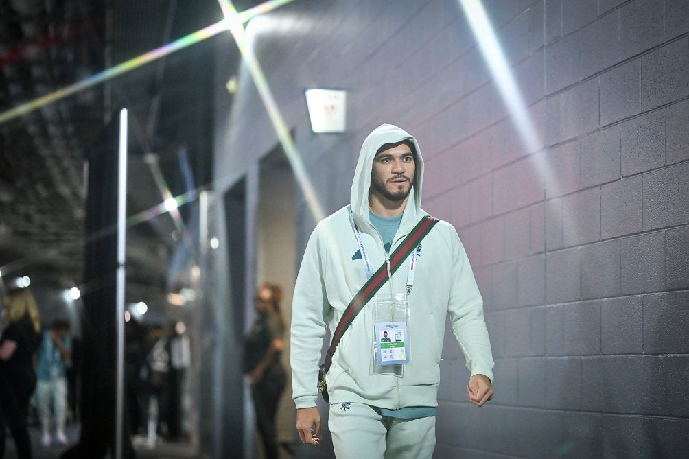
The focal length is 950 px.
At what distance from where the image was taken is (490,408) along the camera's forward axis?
153 inches

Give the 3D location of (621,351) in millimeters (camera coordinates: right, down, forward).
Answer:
(874, 385, 2986)

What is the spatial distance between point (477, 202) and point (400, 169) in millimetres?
1346

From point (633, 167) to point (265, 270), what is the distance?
555cm

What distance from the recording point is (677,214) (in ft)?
8.95

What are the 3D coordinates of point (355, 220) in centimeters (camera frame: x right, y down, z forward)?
(3, -3, 277)

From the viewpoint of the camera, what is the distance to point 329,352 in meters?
2.75

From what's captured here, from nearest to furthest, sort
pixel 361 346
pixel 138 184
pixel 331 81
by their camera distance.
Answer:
pixel 361 346
pixel 331 81
pixel 138 184

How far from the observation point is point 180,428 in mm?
14180

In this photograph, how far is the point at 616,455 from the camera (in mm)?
2994

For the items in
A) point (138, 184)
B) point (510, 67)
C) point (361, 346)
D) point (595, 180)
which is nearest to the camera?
point (361, 346)

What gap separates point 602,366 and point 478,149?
1217mm

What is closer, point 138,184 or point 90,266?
point 90,266

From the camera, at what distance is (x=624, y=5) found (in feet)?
9.86

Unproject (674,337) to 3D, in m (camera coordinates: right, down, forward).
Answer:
(0.95, 0.31, 2.74)

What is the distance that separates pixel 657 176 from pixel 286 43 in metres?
4.82

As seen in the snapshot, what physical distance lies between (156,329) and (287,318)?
11267 mm

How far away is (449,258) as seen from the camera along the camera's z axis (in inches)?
108

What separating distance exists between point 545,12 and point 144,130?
13.2m

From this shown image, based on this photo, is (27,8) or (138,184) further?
(138,184)

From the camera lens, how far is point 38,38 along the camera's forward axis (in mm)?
9938

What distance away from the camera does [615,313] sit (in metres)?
3.02

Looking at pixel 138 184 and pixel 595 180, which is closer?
pixel 595 180
